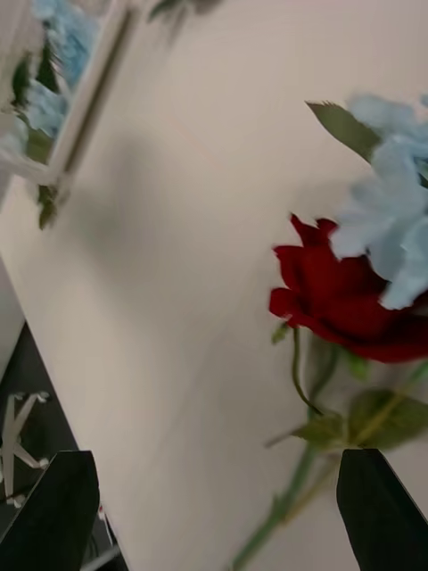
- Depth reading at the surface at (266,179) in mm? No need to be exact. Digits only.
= 305
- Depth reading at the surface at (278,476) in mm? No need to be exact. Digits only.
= 244
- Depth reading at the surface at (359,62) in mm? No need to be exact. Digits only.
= 263
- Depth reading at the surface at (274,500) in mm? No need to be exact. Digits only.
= 243
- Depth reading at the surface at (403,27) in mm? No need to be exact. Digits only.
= 244
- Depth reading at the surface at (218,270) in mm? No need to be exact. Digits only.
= 323
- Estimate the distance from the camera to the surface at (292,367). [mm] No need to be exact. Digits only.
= 253
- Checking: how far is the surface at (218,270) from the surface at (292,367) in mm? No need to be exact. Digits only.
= 113
